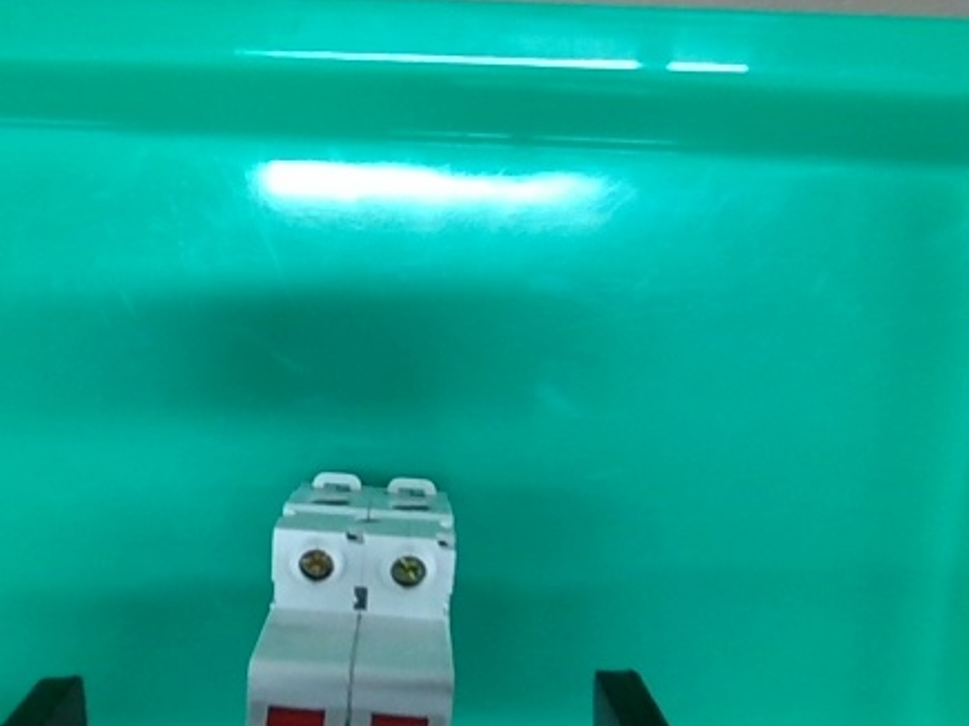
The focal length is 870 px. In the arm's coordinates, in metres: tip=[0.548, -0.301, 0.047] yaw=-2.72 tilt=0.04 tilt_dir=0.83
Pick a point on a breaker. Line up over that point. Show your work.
Breaker: at (359, 620)
Where the gripper would land: (340, 689)
Gap right in the image ≈ 0.003 m
Gap up in the image ≈ 0.012 m
Image right, in the arm's axes = (cos(yaw), sin(yaw)) = (cos(-2.72), sin(-2.72)) = (-0.912, -0.409)
Image up, in the arm's axes = (-sin(yaw), cos(yaw)) = (0.409, -0.912)
Move = gap right · image right + gap up · image up = 0.003 · (-0.912, -0.409) + 0.012 · (0.409, -0.912) = (0.002, -0.012) m
New position = tip + move = (0.548, -0.301) + (0.002, -0.012) = (0.550, -0.313) m
Distance to move = √(0.002² + (-0.012)²) = 0.012 m
Lined up before the move (within 0.02 m)? 0.012 < 0.02, so yes
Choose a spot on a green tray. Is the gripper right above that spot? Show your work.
Green tray: at (747, 417)
Where the gripper would land: (340, 689)
Gap right in the image ≈ 0.093 m
Gap up in the image ≈ 0.043 m
Image right, in the arm's axes = (cos(yaw), sin(yaw)) = (cos(-2.72), sin(-2.72)) = (-0.912, -0.409)
Image up, in the arm's axes = (-sin(yaw), cos(yaw)) = (0.409, -0.912)
Move = gap right · image right + gap up · image up = 0.093 · (-0.912, -0.409) + 0.043 · (0.409, -0.912) = (-0.067, -0.077) m
New position = tip + move = (0.548, -0.301) + (-0.067, -0.077) = (0.481, -0.378) m
Distance to move = √((-0.067)² + (-0.077)²) = 0.102 m
Lined up (within 0.02 m)? 0.102 ≥ 0.02, so no
